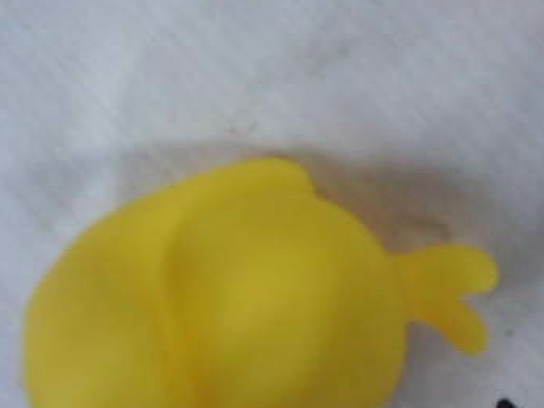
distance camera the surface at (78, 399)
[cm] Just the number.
9.2
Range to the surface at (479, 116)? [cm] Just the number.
11.2
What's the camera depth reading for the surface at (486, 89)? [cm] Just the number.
11.0
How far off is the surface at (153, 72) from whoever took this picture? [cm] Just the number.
11.8
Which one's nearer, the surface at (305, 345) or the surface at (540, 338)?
surface at (305, 345)
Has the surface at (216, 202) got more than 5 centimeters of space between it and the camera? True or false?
True
